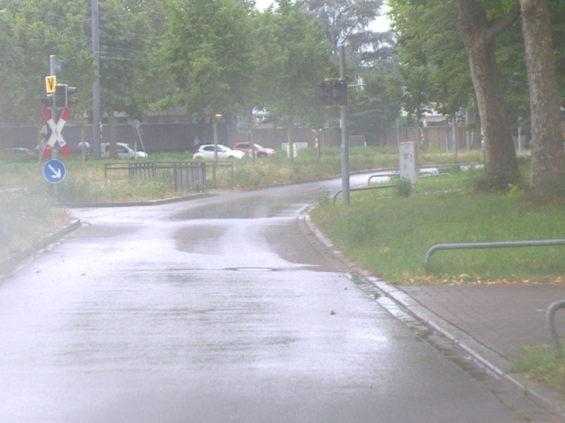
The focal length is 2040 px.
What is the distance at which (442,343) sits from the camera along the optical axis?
15719mm

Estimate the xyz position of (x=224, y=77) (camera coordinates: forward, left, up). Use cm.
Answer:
(6907, 195, 453)

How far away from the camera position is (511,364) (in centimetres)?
1395

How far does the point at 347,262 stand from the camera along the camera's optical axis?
86.1ft

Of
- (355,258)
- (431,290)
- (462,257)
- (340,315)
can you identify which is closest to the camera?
(340,315)

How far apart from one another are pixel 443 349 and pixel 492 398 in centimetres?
265

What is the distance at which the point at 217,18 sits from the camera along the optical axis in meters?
69.9

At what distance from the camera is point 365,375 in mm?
13462

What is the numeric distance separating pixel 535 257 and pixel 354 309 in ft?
14.1

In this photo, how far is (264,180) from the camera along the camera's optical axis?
66.8 m

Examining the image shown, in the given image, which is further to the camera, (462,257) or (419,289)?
(462,257)

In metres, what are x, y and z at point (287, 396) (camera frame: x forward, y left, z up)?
(12.40, -0.03, -1.12)

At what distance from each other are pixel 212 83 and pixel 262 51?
214 cm

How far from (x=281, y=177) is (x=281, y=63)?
807 cm

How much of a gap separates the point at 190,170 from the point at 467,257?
44.7m

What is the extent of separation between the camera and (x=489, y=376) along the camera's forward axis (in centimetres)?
1373

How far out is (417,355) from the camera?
14.7 meters

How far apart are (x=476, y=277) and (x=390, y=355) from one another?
23.0 ft

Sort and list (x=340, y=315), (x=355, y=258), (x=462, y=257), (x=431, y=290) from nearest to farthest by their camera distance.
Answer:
(x=340, y=315) → (x=431, y=290) → (x=462, y=257) → (x=355, y=258)

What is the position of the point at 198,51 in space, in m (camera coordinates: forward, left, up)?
(70.40, 2.89, 5.49)

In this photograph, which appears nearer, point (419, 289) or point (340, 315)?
point (340, 315)

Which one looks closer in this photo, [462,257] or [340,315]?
[340,315]

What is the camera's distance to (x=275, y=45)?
2745 inches
